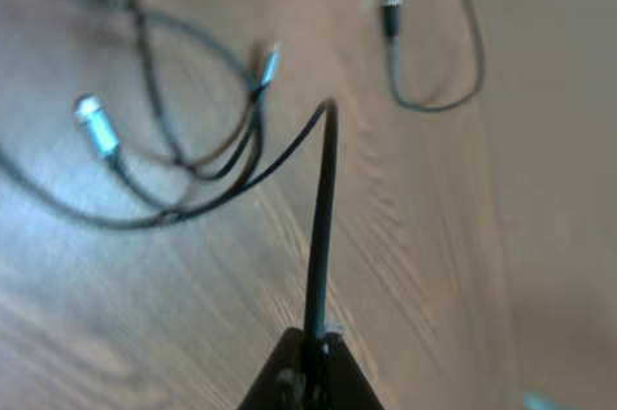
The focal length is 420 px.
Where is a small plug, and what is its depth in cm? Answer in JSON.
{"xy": [88, 113], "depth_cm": 22.4}
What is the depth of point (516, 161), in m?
0.653
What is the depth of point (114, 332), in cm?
25.6
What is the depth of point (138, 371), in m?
0.273
